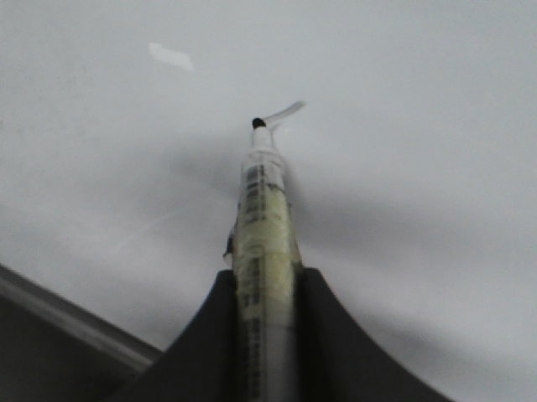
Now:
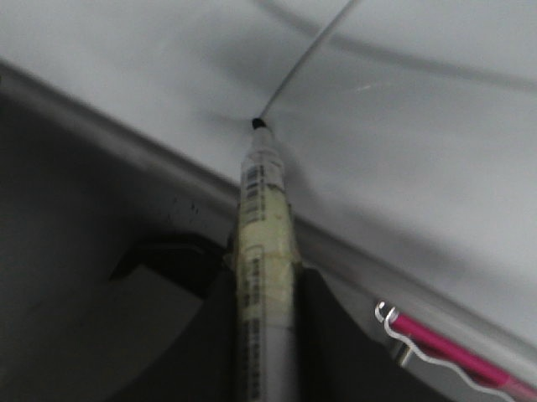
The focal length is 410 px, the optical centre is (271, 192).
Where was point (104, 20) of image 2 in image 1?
[62, 231]
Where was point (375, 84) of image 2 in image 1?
hidden
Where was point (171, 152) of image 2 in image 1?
[115, 329]
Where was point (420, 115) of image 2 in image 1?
hidden
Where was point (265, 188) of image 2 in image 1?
moved
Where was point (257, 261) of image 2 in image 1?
moved
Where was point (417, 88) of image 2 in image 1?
hidden
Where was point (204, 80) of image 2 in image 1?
[140, 274]
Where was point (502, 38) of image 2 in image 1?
[343, 251]
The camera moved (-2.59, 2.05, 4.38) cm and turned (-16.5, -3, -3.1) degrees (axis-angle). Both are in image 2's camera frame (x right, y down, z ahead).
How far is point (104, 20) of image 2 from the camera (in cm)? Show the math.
Match in image 1: (62, 231)
Lens distortion: small
With the camera's turn undone = (62, 231) rotated by (16.5, 3, 3.1) degrees = (86, 102)
Disparity in y = 102 - 20 = 82 px
Pixels from centre = 102 - 192 = -90 px
Depth = (focal length * move down - pixels from centre * move ahead) / disparity = (410 * 2.05 - (-90) * 4.38) / 82 = (840.5 - (-394.2)) / 82 = 1234.7 / 82 = 15.1 cm
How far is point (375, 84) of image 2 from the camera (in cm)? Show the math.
Match in image 1: hidden, so can't triangulate
Depth by eye ~ 13.0 cm
